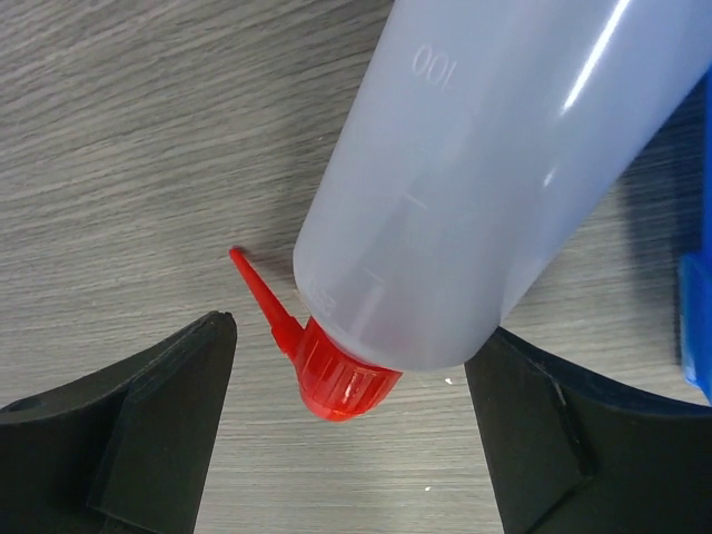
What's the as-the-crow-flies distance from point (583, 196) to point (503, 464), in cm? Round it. Approximately 7 cm.
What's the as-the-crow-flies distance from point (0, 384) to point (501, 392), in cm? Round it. Approximately 27 cm.
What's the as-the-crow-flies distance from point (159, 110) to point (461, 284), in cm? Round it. Approximately 12 cm.
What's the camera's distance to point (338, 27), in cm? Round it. Maybe 12 cm.
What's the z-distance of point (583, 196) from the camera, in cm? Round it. 9 cm, roughly.
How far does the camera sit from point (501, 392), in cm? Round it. Its depth is about 11 cm.
